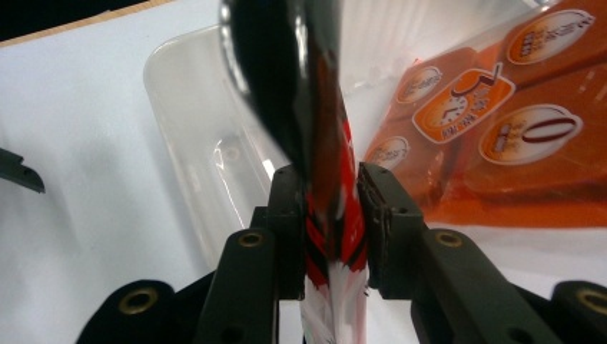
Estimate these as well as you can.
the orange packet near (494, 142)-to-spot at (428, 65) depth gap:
0.089 m
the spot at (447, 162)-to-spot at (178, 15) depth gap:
0.146 m
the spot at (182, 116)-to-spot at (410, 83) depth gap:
0.035 m
